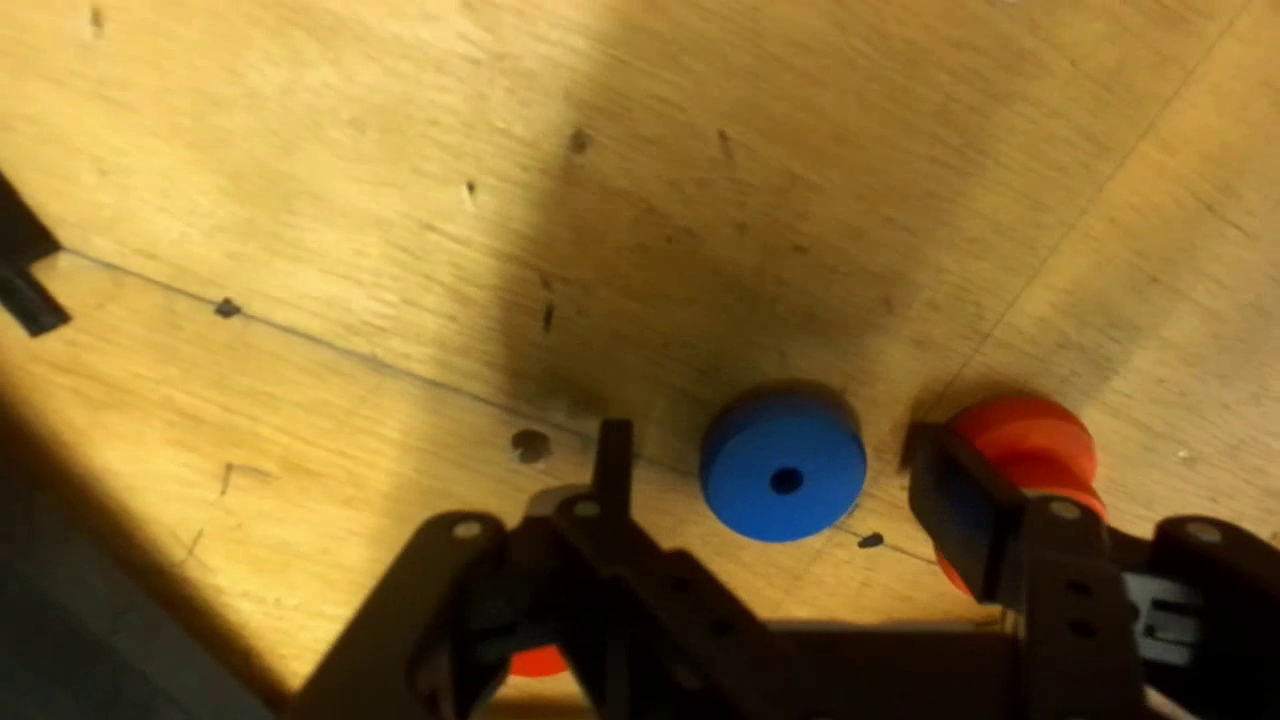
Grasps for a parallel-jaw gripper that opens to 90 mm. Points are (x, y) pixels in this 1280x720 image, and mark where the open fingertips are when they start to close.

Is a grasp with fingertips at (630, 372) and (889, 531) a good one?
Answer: Yes

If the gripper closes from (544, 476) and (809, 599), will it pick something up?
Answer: No

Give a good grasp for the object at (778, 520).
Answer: [[653, 484], [906, 415]]

